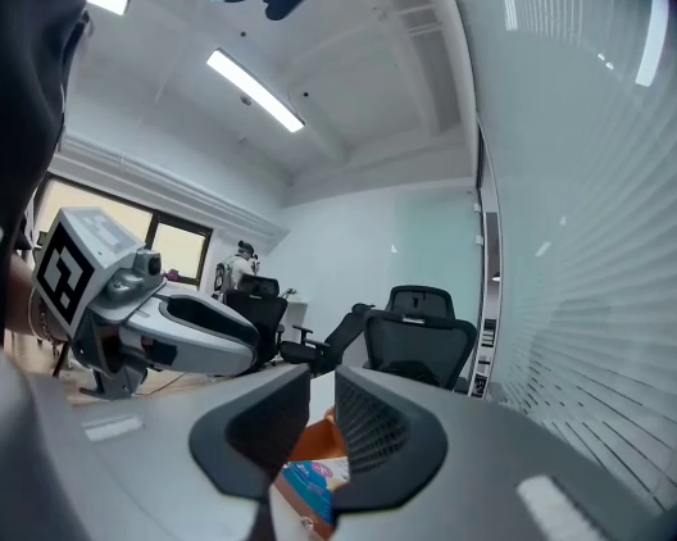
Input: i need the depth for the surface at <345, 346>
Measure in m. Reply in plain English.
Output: It's roughly 1.81 m from the lens.
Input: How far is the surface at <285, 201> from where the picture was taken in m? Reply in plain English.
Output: It's roughly 3.56 m from the lens.
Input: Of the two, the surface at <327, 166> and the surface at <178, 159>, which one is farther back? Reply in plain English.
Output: I'd go with the surface at <327, 166>.
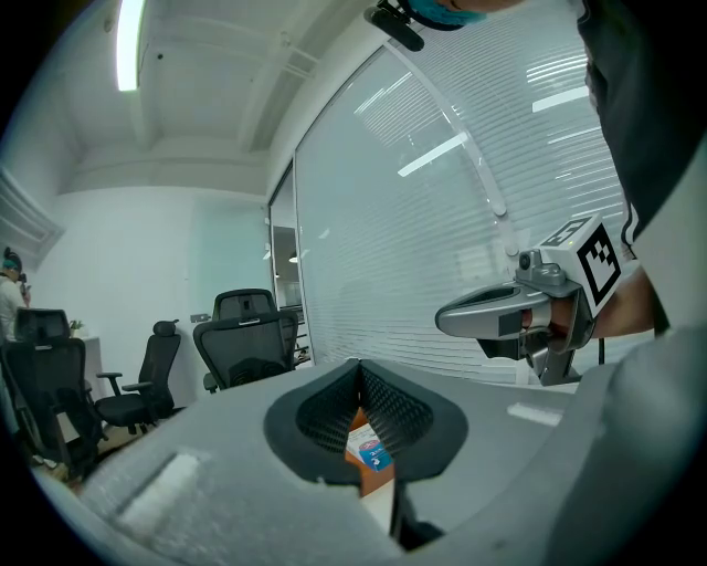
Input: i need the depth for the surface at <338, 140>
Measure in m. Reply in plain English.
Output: It's roughly 0.79 m from the lens.
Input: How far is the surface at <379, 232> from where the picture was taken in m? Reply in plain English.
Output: It's roughly 0.63 m from the lens.
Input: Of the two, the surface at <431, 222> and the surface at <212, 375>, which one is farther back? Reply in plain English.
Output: I'd go with the surface at <212, 375>.
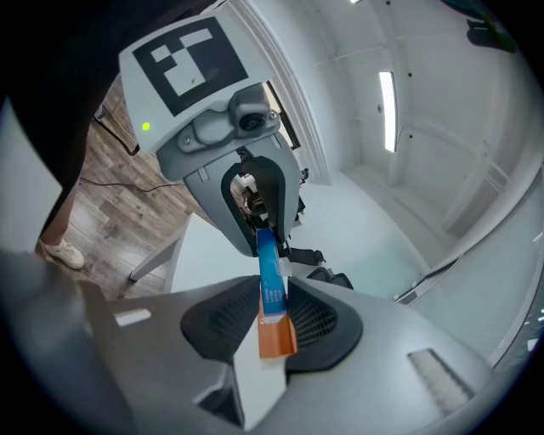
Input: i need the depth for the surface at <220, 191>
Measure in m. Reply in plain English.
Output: It's roughly 0.11 m from the lens.
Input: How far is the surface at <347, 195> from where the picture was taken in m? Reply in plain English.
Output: It's roughly 2.74 m from the lens.
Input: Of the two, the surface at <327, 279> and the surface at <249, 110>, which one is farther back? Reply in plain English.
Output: I'd go with the surface at <327, 279>.
